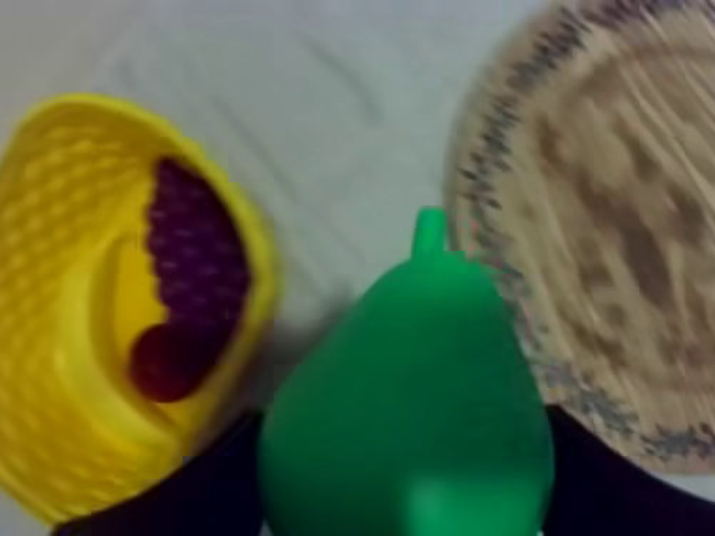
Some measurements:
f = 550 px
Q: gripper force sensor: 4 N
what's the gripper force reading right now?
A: 4 N
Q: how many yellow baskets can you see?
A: just one
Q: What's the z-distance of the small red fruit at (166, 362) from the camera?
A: About 30.4 centimeters.
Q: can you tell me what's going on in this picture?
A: a green pear-shaped object is close to the camera, with a yellow basket holding purple grapes and a small red fruit on the left and a round, brownish patterned plate or board on the right, all over a white surface.
